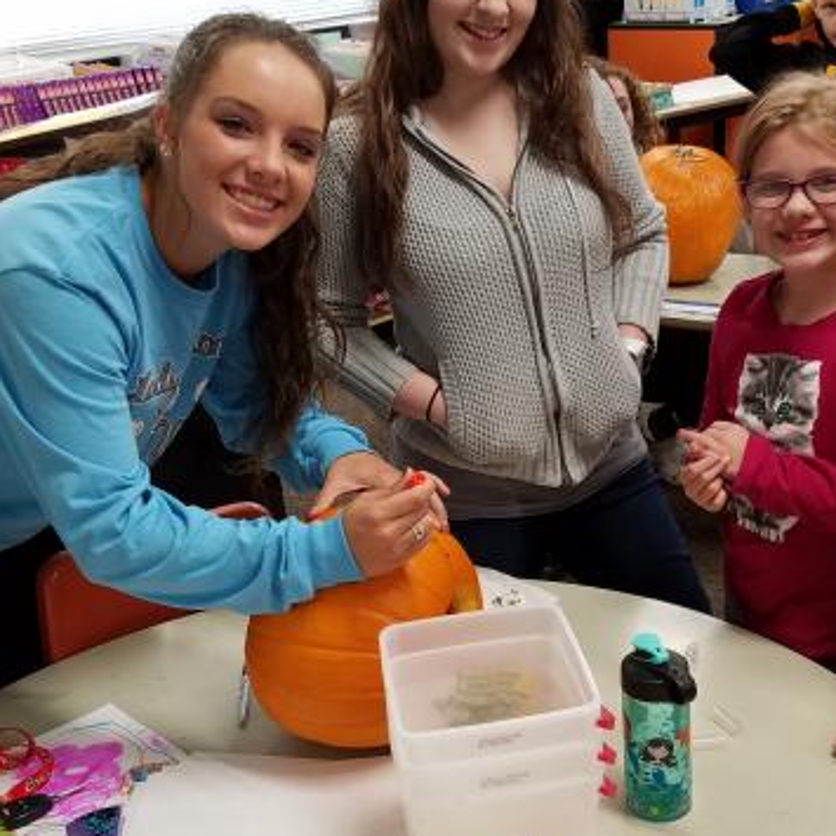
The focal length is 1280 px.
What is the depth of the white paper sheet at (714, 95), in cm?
435.5
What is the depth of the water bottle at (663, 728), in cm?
114.0
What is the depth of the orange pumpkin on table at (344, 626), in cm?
125.8
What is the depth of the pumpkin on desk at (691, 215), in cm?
293.6
